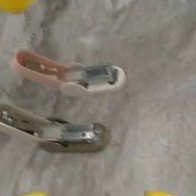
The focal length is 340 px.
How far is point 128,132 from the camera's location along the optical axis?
1.030 ft

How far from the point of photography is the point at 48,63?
0.341 metres

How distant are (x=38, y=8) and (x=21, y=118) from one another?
21.2cm

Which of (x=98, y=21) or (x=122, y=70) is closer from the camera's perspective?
(x=122, y=70)

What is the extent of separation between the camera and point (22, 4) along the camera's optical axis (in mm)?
156

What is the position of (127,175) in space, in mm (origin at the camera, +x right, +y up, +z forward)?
(25, -67, 293)

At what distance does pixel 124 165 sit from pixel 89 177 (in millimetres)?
34

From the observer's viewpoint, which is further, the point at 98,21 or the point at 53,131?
the point at 98,21

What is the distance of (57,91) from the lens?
0.374m

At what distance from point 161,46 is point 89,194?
0.163 meters

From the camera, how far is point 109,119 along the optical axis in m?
0.328

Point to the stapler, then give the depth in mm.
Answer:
[85, 76], 343 mm

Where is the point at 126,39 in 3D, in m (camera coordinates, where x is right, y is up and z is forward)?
(0.032, 0.065, 0.370)

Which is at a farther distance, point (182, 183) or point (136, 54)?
point (136, 54)

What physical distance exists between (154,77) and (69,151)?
4.30 inches

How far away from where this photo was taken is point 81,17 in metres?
0.418

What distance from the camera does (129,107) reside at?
1.070 feet

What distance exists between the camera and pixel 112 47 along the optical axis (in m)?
0.373
